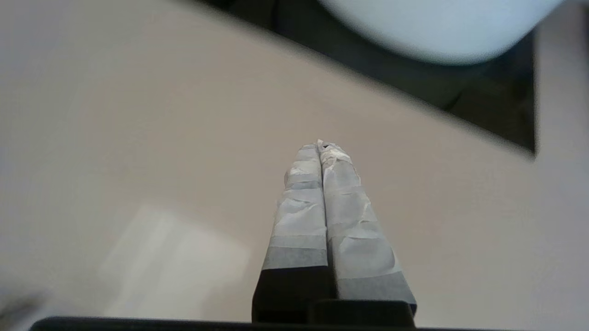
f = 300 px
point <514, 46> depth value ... 36.6 cm
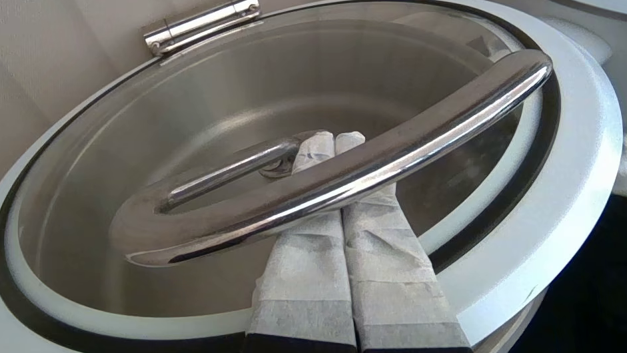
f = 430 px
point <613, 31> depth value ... 32.0 cm
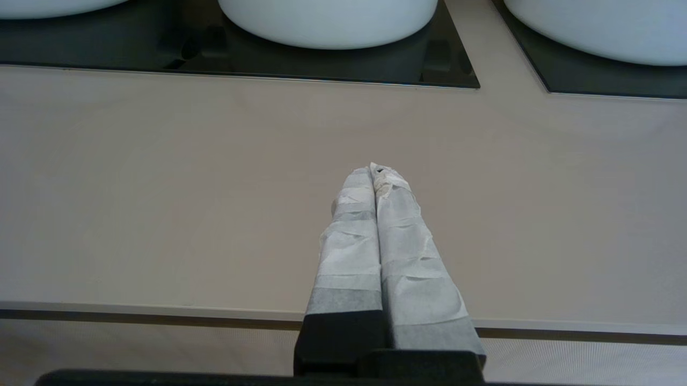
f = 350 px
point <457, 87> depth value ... 39.6 cm
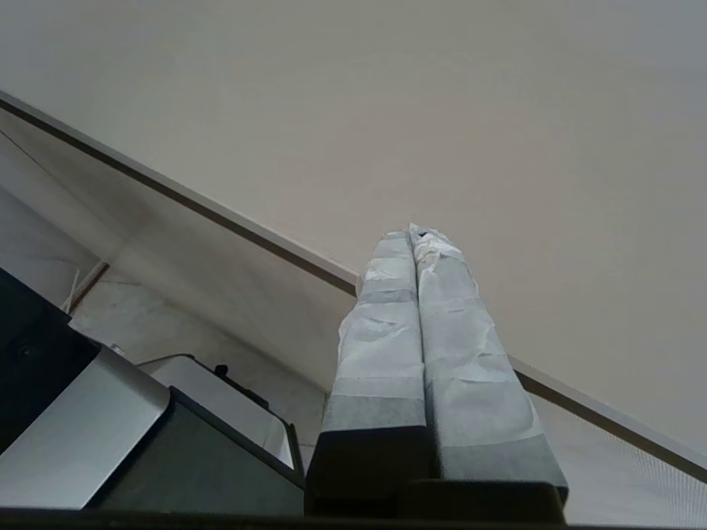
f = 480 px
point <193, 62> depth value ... 27.7 cm
